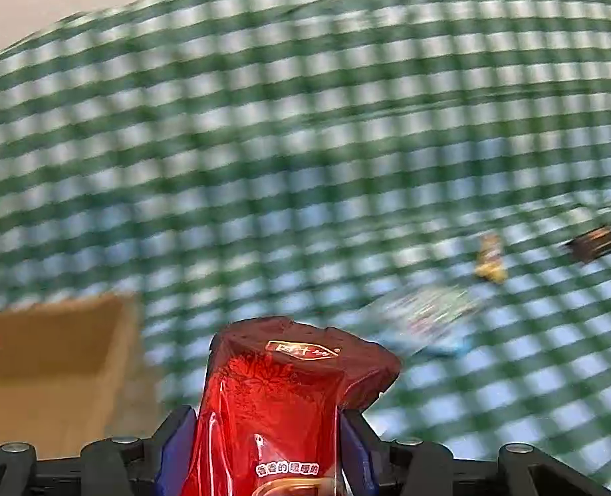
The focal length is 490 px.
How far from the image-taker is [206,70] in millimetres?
702

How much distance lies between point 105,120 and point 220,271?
29.5cm

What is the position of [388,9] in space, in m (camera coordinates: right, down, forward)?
(0.134, -0.376, 0.711)

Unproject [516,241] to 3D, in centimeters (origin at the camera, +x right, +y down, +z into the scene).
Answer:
(32.7, -1.6, 72.3)

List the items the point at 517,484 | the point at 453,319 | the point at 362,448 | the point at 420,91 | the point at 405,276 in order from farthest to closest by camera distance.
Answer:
the point at 420,91, the point at 405,276, the point at 453,319, the point at 362,448, the point at 517,484

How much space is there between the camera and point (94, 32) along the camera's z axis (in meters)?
0.67

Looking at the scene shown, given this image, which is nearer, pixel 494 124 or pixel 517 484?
pixel 517 484

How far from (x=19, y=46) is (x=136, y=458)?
2.706ft

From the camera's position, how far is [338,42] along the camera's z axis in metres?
0.71

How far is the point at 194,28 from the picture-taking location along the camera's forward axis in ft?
2.25

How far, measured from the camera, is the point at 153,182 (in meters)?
0.73

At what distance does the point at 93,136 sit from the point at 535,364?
26.80 inches

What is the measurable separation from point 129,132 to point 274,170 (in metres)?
0.23

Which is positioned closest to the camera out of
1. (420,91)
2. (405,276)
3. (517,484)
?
(517,484)

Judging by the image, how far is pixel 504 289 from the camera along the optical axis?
0.63 metres

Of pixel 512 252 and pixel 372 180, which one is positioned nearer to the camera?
pixel 512 252

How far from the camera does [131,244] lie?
2.438ft

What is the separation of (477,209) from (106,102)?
2.002 feet

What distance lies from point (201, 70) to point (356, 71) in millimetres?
231

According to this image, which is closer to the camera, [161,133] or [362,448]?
[362,448]

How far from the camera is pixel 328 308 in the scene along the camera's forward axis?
640 mm

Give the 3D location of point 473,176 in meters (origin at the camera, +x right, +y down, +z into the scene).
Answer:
(0.274, -0.121, 0.778)

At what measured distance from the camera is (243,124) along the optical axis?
0.72 meters
